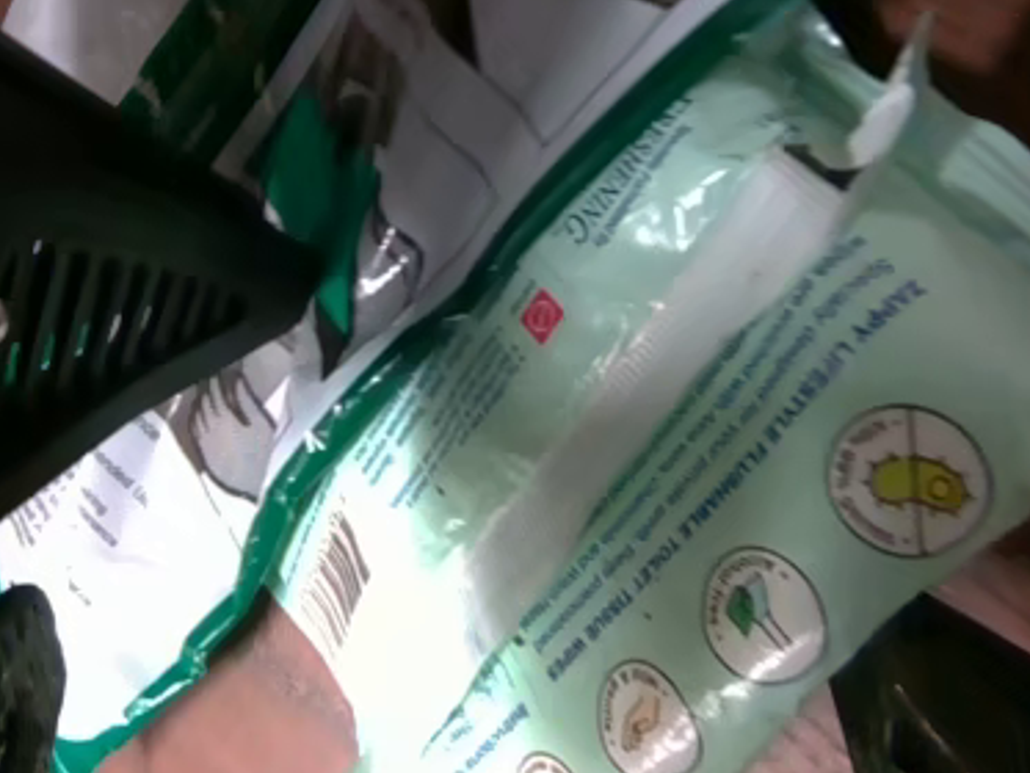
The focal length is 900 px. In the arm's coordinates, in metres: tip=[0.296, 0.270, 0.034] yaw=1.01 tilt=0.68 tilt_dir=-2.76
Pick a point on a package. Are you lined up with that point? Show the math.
Package: pixel (956, 376)
Spot straight below the gripper: (512, 599)
Gap right in the image ~ 0.047 m
Gap up in the image ~ 0.032 m
Image right, in the arm's axes = (cos(yaw), sin(yaw)) = (cos(1.01), sin(1.01)) = (0.532, 0.847)
Image up, in the arm's axes = (-sin(yaw), cos(yaw)) = (-0.847, 0.532)
Move = gap right * image right + gap up * image up = 0.047 * (0.532, 0.847) + 0.032 * (-0.847, 0.532) = (-0.002, 0.057) m
Target = tip + move = (0.296, 0.270) + (-0.002, 0.057) = (0.294, 0.327) m
Distance to move = sqrt((-0.002)**2 + 0.057**2) = 0.057 m
Lined up (within 0.02 m)? 0.057 >= 0.02, so no
